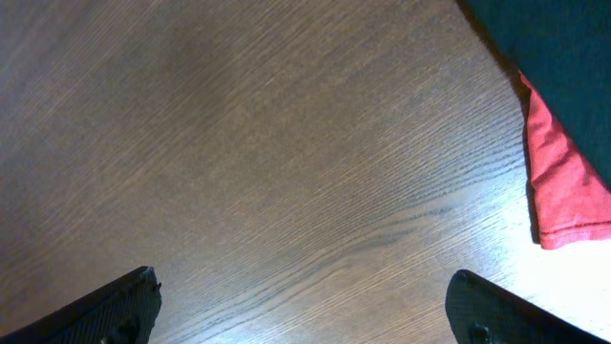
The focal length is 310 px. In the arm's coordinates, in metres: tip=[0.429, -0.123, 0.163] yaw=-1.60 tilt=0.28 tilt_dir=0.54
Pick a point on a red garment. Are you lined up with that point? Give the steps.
Red garment: pixel (571, 191)
Going straight down, the gripper lands at: (334, 174)
Error right in the picture ~ 0.174 m
Error up in the picture ~ -0.004 m
Picture right, in the arm's axes = (cos(yaw), sin(yaw)) = (cos(-1.60), sin(-1.60)) = (-0.029, -1.000)
Picture up, in the arm's axes = (-sin(yaw), cos(yaw)) = (1.000, -0.029)
Move = error right * picture right + error up * picture up = 0.174 * (-0.029, -1.000) + (-0.004) * (1.000, -0.029) = (-0.009, -0.174) m
Goal = tip + move = (0.429, -0.123) + (-0.009, -0.174) = (0.420, -0.297) m
Distance to move = sqrt((-0.009)**2 + (-0.174)**2) = 0.174 m
Lined up (within 0.02 m)? 0.174 >= 0.02, so no
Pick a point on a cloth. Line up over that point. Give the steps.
Cloth: pixel (550, 33)
Going straight down, the gripper lands at: (334, 174)
Error right in the picture ~ 0.140 m
Error up in the picture ~ 0.103 m
Picture right, in the arm's axes = (cos(yaw), sin(yaw)) = (cos(-1.60), sin(-1.60)) = (-0.029, -1.000)
Picture up, in the arm's axes = (-sin(yaw), cos(yaw)) = (1.000, -0.029)
Move = error right * picture right + error up * picture up = 0.140 * (-0.029, -1.000) + 0.103 * (1.000, -0.029) = (0.099, -0.143) m
Goal = tip + move = (0.429, -0.123) + (0.099, -0.143) = (0.528, -0.266) m
Distance to move = sqrt(0.099**2 + (-0.143)**2) = 0.174 m
Lined up to begin with (within 0.02 m)? 0.174 >= 0.02, so no
